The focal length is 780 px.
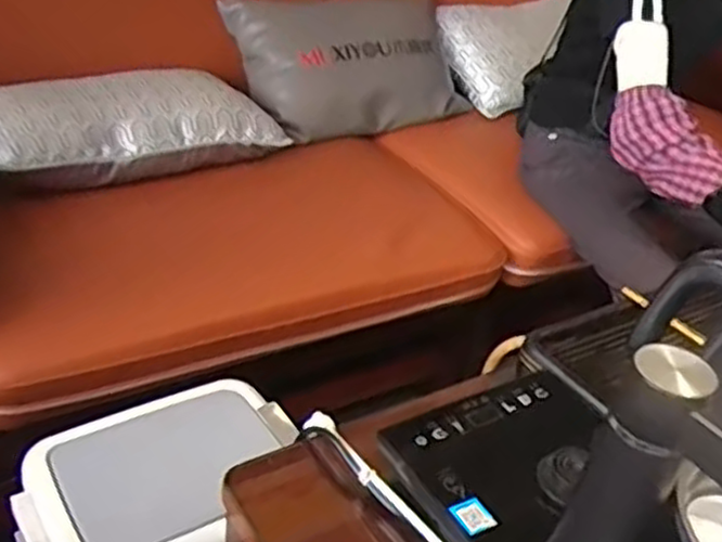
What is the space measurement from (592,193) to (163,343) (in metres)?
0.75

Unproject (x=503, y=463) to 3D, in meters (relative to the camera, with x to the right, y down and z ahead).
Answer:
(0.120, 0.163, 0.669)

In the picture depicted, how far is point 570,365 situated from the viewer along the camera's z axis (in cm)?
78.3

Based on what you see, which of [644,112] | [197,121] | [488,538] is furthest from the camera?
[197,121]

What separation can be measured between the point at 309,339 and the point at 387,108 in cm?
58.1

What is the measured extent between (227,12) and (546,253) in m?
0.74

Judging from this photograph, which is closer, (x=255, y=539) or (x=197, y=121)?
(x=255, y=539)

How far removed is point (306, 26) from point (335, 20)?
0.262 feet

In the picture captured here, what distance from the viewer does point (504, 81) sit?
1623 mm

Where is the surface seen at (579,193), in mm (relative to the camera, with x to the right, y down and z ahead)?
(368, -131, 1356)

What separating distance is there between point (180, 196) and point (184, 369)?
316 millimetres

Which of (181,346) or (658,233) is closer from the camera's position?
(181,346)

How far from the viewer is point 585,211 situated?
1.34m

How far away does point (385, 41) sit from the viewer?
1541 mm

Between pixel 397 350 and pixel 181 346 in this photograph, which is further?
pixel 397 350

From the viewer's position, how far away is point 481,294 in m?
1.32

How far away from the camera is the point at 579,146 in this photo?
1.36 metres

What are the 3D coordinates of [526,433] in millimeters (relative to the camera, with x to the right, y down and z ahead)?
(146, 144, 704)

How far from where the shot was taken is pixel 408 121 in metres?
1.56

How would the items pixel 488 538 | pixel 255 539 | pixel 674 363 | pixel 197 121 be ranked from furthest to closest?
pixel 197 121, pixel 255 539, pixel 488 538, pixel 674 363

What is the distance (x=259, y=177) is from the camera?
1302mm

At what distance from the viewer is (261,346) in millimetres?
1086

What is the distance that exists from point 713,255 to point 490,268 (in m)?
0.62
